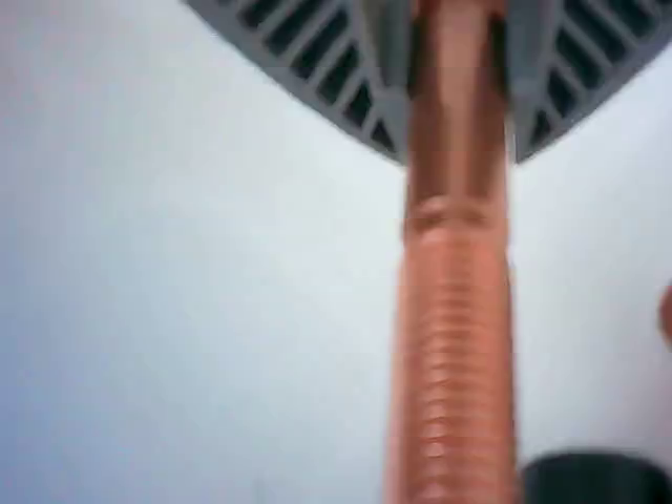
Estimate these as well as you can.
(1) Can you estimate how far the surface at (273,208) is from the surface at (348,328), in centimetres? Tell me briefly.
Solution: Approximately 5.8 cm.
(2) Can you estimate how far the surface at (176,89) is from the surface at (77,130), in centimetres? Tell me briefly.
Solution: Approximately 3.6 cm.
(3) Can you estimate how far the surface at (188,465) is from the surface at (229,101), in centimetres? Tell me briefly.
Solution: Approximately 17.5 cm.
(4) The surface at (188,465) — depth, in centimetres? Tell me briefly.
Solution: 22.9 cm, roughly.
(5) please estimate depth for the surface at (348,328)
[centimetres] Answer in a sentence.
Solution: The depth is 18.7 cm.
